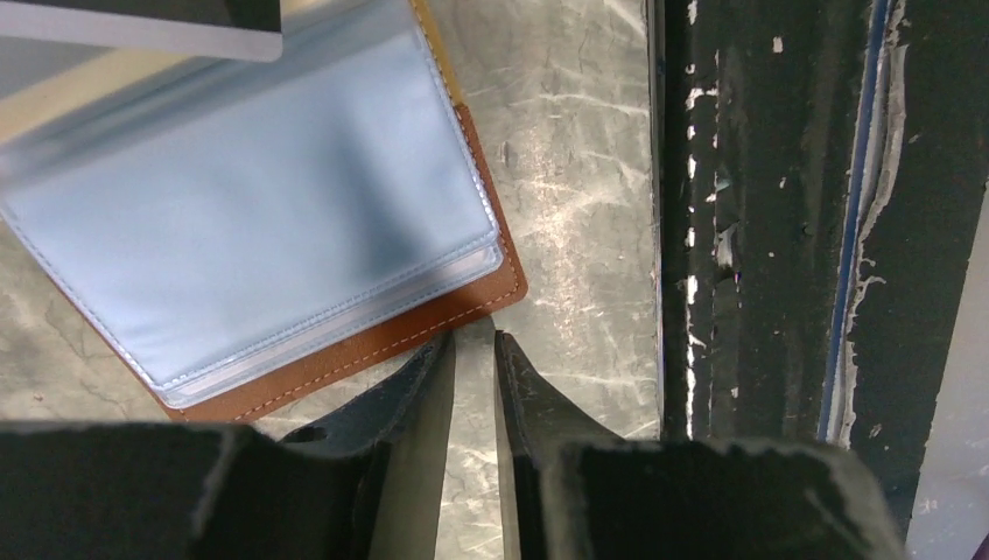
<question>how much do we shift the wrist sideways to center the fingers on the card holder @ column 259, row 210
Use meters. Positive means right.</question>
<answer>-0.047</answer>
